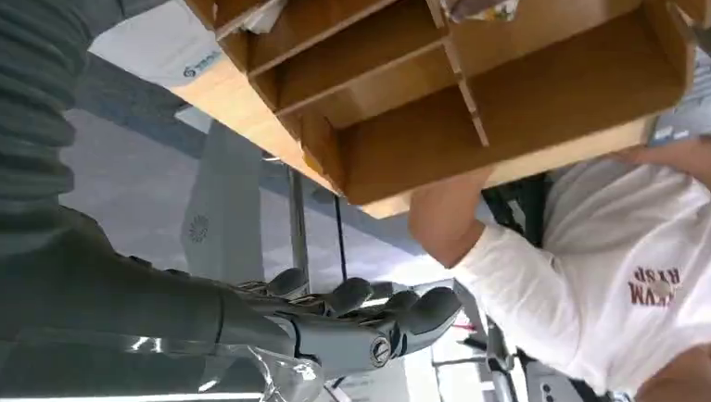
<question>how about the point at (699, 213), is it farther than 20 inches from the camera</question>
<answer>Yep.</answer>
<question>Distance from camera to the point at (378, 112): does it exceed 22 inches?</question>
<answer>Nope.</answer>
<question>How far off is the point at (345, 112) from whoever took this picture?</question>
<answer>About 11.6 inches.</answer>
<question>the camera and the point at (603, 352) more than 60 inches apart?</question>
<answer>Nope.</answer>
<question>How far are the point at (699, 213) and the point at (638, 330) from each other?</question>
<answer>About 9.1 inches.</answer>
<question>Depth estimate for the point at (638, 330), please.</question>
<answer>About 26.3 inches.</answer>
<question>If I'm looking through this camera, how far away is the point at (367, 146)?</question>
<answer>About 11.5 inches.</answer>
